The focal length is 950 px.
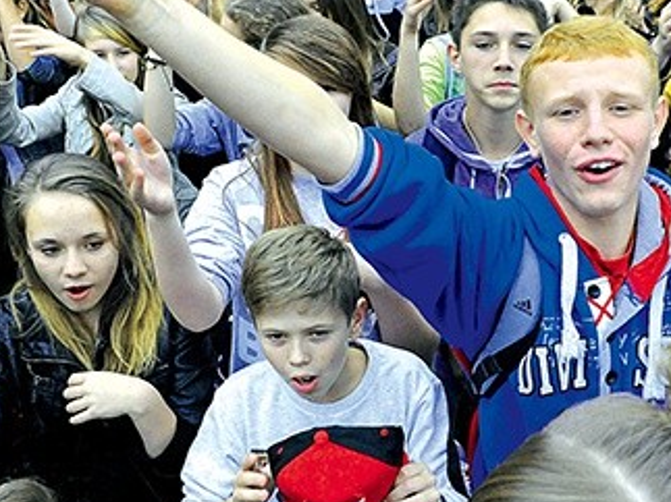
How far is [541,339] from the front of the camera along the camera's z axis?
155cm

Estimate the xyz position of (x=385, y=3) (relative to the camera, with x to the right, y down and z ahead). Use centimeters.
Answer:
(27, -134, 507)

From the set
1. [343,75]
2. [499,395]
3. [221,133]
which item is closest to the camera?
[499,395]

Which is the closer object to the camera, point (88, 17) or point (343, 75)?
point (343, 75)

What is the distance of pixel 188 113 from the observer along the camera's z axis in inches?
134

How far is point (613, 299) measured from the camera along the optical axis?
154 centimetres

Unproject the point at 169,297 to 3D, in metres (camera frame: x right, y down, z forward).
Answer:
(-0.36, 0.10, 2.09)

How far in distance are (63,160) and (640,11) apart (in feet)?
9.57

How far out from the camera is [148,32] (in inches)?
51.2

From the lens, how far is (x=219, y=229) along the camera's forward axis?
2.46 metres

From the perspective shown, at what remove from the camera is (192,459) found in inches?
79.2

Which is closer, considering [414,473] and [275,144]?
[275,144]

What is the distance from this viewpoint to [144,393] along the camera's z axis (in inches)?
79.2

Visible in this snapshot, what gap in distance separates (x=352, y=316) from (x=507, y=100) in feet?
2.79

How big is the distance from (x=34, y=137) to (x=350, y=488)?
205 cm

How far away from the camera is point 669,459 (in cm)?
116

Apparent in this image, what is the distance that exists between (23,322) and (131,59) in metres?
1.61

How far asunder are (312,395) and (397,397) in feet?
0.59

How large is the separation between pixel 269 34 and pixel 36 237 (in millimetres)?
906

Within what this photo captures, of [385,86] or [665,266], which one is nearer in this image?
[665,266]

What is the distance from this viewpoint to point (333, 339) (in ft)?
6.55

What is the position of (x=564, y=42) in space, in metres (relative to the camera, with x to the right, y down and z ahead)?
(0.39, -0.36, 1.60)

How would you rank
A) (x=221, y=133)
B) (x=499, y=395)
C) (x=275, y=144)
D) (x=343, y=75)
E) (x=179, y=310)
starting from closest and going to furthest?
(x=275, y=144) < (x=499, y=395) < (x=179, y=310) < (x=343, y=75) < (x=221, y=133)
